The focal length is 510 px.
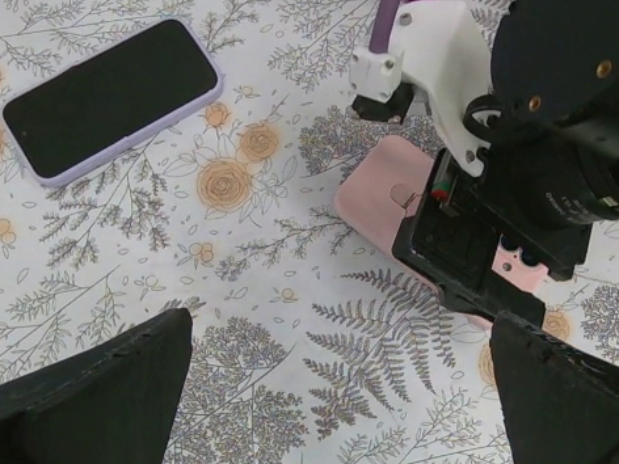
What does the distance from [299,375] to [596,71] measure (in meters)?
0.266

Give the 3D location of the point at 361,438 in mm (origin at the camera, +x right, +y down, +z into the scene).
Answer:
(34, 137, 330)

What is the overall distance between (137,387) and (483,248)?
0.611 feet

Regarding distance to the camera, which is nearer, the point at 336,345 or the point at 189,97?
the point at 336,345

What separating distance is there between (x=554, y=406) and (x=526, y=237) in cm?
15.5

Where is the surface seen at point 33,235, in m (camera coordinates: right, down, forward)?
(-0.193, 0.003, 0.370)

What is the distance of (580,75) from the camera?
13.4cm

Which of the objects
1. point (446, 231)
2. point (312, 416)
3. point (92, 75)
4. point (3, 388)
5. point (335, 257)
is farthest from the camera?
point (92, 75)

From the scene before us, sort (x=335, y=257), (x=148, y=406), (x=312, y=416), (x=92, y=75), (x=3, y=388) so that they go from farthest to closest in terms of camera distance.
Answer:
(x=92, y=75) → (x=335, y=257) → (x=312, y=416) → (x=148, y=406) → (x=3, y=388)

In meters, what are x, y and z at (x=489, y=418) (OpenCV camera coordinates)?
(0.122, 0.126, 0.332)

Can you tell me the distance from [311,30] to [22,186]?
244mm

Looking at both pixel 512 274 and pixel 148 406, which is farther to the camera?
pixel 512 274

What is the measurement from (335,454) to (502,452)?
11.2cm

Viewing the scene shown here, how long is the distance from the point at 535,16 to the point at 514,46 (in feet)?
0.033

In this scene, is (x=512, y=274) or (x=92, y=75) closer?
(x=512, y=274)

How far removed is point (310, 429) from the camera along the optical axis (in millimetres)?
332

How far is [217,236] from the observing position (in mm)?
368

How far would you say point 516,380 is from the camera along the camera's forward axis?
0.396 ft

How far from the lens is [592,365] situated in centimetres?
9.6

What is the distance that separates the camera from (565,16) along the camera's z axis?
139 millimetres

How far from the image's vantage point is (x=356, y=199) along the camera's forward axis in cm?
36.9

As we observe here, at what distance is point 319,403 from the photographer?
0.336m

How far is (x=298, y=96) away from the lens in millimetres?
396
